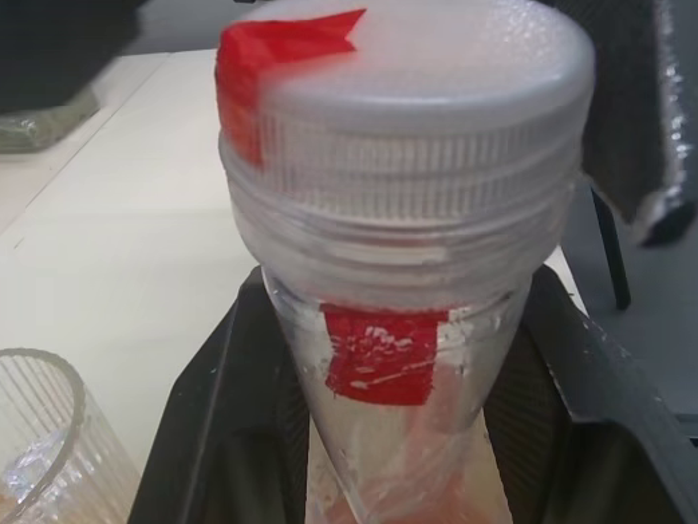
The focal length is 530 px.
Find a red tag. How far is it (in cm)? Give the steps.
Pixel: (385, 350)
Edges: (334, 353), (434, 359)
Size in pixels = √((434 − 334)² + (359 − 353)²) = 100 px
Actual size ≈ 1.1 cm
Distance = focal length × actual size / size in pixels = 530 × 1.1 / 100 = 5.8 cm
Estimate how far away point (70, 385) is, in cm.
15.4
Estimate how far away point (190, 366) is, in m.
0.064
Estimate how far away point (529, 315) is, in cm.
6.4
